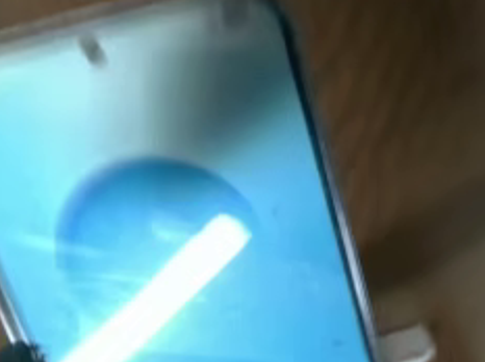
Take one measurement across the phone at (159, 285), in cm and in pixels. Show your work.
Actual size ~ 6.6 cm
Edges: (9, 329), (346, 233)
Size in the image = sqrt((346 - 9)**2 + (329 - 233)**2) = 350 px
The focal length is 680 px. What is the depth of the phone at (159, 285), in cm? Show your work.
Distance = focal length * actual size / size in the image = 680 * 6.6 / 350 = 12.8 cm
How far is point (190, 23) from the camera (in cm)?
11.2
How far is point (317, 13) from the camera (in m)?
0.261
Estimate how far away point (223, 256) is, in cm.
12.4
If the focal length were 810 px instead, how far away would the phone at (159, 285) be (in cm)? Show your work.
Distance = focal length * actual size / size in the image = 810 * 6.6 / 350 = 15.3 cm
